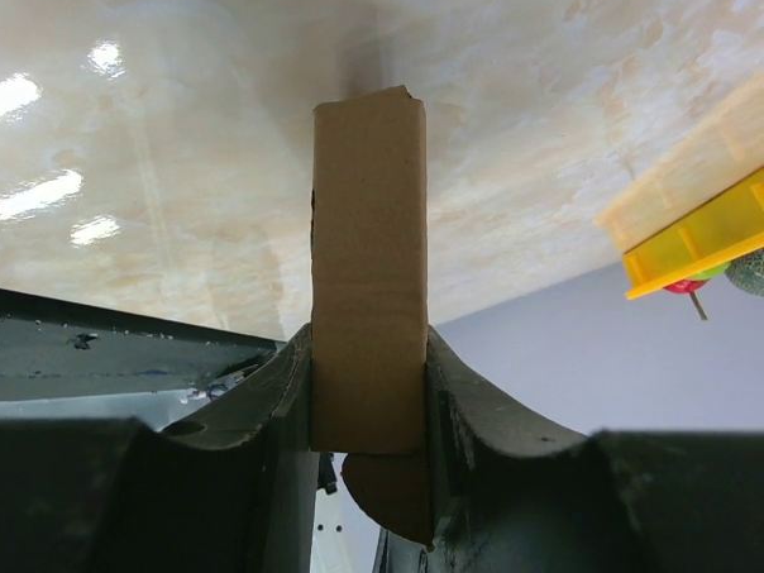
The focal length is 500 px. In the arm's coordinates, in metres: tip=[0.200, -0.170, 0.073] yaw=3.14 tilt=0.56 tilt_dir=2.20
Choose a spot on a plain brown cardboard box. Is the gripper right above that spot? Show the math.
Plain brown cardboard box: at (368, 249)
Where the gripper would land: (302, 156)
Gap right in the image ~ 0.006 m
Gap up in the image ~ 0.040 m (as if seen from straight overhead; perspective puts the point's pixel below the landing spot)
Image right, in the arm's axes = (cos(yaw), sin(yaw)) = (cos(3.14), sin(3.14)) = (-1.000, 0.002)
Image up, in the arm's axes = (-sin(yaw), cos(yaw)) = (-0.002, -1.000)
Move = gap right * image right + gap up * image up = 0.006 * (-1.000, 0.002) + 0.040 * (-0.002, -1.000) = (-0.006, -0.040) m
New position = tip + move = (0.200, -0.170) + (-0.006, -0.040) = (0.194, -0.210) m
Length of the move = sqrt((-0.006)**2 + (-0.040)**2) = 0.040 m
Lined up (within 0.02 m)? 0.040 >= 0.02, so no
